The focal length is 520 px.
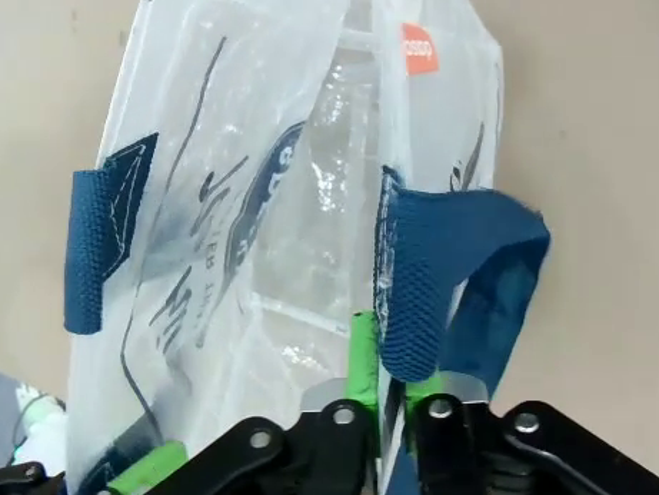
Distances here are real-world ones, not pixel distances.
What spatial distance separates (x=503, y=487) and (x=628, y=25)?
1.167ft

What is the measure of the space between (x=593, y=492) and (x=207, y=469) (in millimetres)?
64

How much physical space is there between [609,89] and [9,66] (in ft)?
1.856

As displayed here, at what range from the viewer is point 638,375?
37.6cm

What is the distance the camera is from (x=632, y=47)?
0.316 m

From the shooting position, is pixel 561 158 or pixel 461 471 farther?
pixel 561 158

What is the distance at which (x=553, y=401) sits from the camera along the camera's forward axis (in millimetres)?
401

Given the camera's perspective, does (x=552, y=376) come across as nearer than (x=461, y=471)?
No

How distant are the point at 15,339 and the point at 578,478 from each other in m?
0.647

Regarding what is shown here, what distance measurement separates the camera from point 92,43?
429mm

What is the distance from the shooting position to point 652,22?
0.305 m

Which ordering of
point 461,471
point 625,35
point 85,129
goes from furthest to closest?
point 85,129, point 625,35, point 461,471

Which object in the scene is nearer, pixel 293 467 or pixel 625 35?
pixel 293 467

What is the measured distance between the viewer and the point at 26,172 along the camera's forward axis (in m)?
0.484

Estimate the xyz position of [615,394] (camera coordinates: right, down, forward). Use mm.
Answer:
(242, 125, 385)

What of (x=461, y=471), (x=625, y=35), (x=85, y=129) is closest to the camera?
(x=461, y=471)

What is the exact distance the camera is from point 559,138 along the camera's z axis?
0.349 meters

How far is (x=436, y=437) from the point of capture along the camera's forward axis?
0.290 ft

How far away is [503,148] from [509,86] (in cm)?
4.5

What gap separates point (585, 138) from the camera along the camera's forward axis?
1.128 ft

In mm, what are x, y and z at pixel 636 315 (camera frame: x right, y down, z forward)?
(245, 56, 365)

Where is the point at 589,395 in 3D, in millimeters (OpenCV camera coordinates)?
(219, 126, 392)
